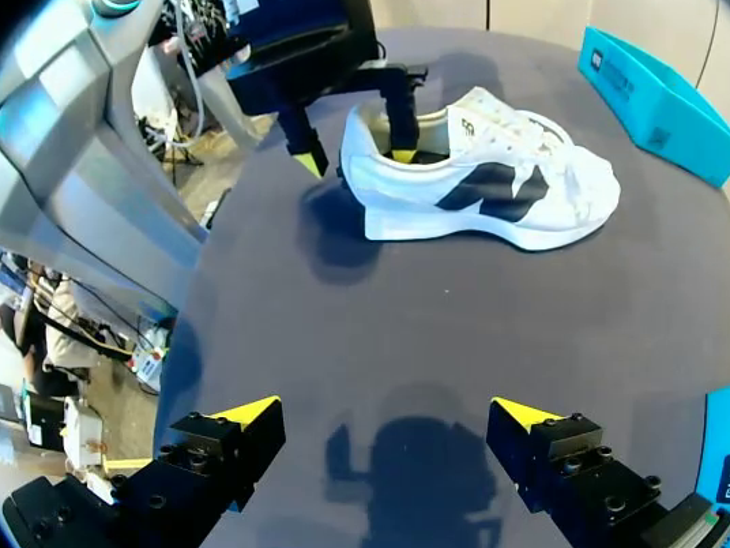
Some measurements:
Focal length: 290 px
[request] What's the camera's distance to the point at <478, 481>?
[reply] 0.166 meters.
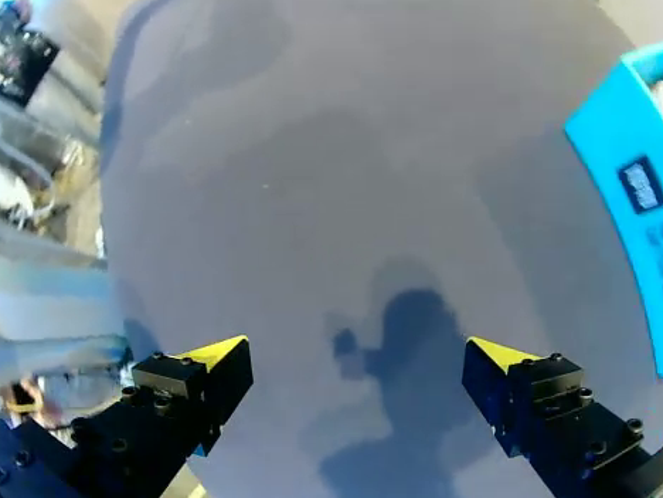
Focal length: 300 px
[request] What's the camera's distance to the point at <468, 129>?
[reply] 0.279 meters.
